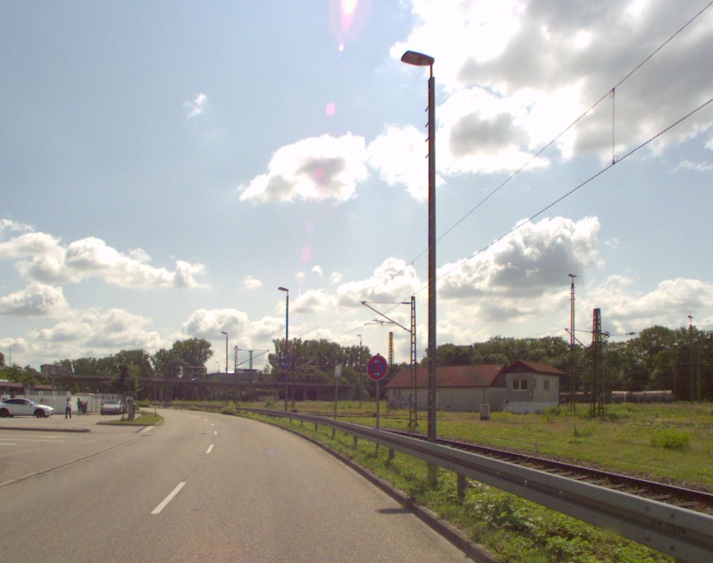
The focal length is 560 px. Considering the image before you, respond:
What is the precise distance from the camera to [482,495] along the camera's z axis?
281 inches

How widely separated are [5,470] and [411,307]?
24563 mm

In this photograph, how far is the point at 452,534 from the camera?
5.76 m

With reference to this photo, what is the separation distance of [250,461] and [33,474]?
512cm

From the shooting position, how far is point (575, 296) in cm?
5217

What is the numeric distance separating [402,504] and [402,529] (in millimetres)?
1415

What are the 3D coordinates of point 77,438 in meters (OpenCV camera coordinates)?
(-12.26, 6.59, 22.21)

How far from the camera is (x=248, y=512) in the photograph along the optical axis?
703 cm

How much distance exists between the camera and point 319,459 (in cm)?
1373

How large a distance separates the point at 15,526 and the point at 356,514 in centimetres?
451

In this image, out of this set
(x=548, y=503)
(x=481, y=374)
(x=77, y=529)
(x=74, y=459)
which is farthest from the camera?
(x=481, y=374)

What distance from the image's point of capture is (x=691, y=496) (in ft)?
32.2

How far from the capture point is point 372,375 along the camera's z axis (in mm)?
13418

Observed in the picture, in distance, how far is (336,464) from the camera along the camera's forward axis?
41.2ft

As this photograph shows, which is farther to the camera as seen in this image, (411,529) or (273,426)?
(273,426)

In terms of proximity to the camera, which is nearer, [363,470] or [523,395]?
[363,470]

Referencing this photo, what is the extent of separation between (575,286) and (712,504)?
45019mm

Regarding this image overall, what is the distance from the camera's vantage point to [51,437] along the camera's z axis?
2244 centimetres

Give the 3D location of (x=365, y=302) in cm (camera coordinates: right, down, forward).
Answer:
(34, 128, 3289)

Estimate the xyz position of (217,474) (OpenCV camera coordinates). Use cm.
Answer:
(-298, 401, 1110)

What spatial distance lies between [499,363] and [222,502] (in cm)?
7357

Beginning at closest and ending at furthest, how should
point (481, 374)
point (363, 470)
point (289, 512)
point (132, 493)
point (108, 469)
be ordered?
point (289, 512) < point (132, 493) < point (363, 470) < point (108, 469) < point (481, 374)

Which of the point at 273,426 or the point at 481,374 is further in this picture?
the point at 481,374
